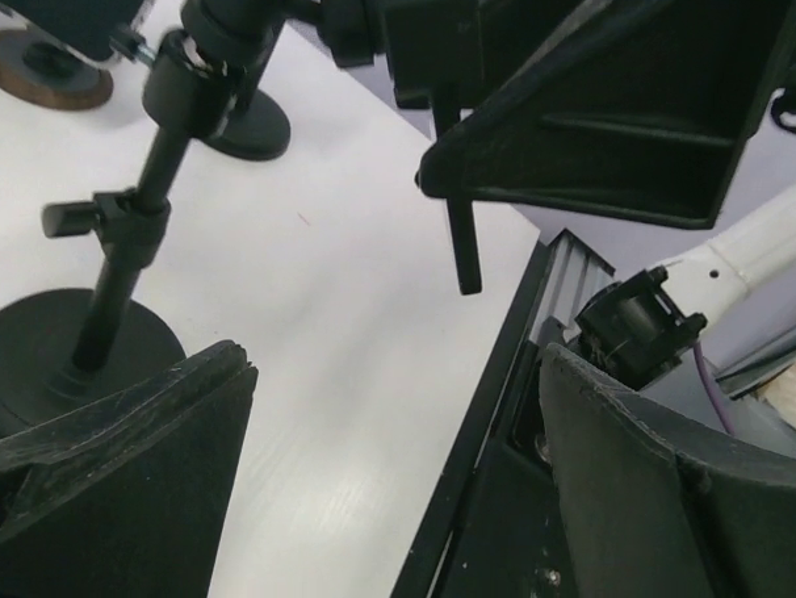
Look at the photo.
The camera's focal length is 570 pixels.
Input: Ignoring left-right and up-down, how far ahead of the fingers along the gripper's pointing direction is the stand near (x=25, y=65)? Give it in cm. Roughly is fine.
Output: 32
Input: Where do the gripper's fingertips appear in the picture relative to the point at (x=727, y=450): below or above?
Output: above
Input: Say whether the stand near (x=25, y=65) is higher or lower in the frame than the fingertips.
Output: higher
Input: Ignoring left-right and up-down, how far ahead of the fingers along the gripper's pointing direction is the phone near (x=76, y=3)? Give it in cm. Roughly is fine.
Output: 32
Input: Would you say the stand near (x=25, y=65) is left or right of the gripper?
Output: left
